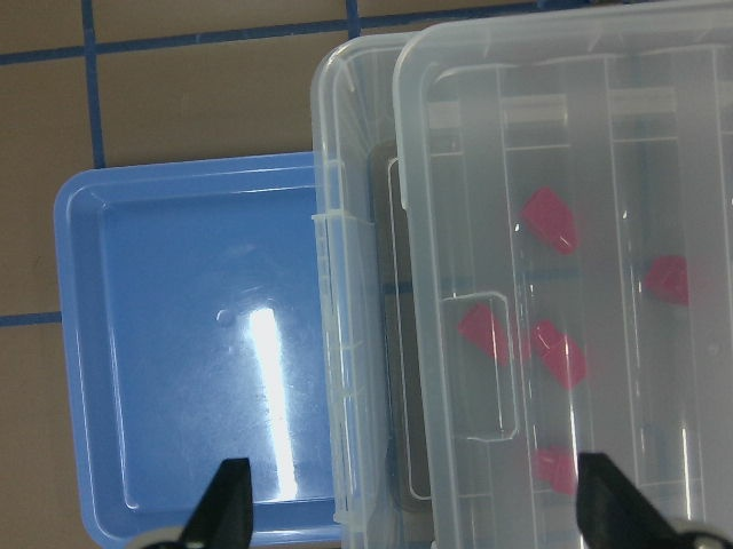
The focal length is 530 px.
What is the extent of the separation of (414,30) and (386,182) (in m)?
0.140

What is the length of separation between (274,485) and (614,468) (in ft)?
1.336

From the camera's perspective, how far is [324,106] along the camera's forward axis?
0.968 feet

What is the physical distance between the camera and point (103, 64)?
1.570ft

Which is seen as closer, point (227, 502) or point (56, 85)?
point (227, 502)

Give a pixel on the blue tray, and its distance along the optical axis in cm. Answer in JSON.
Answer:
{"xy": [183, 342], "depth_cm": 48.1}

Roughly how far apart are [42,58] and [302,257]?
30.0cm

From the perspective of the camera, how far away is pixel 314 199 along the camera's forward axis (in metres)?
0.471

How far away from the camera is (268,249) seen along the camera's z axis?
1.566 feet

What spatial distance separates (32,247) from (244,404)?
0.793ft

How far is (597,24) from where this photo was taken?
0.282 m

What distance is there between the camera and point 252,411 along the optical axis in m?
0.481

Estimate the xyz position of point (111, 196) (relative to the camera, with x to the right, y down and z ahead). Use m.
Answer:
(-0.230, -0.069, 0.469)

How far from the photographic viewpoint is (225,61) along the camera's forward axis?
1.561ft

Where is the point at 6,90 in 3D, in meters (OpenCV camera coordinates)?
(-0.334, -0.167, 0.481)

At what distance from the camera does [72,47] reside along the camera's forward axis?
0.479 meters

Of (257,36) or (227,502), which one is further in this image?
(257,36)
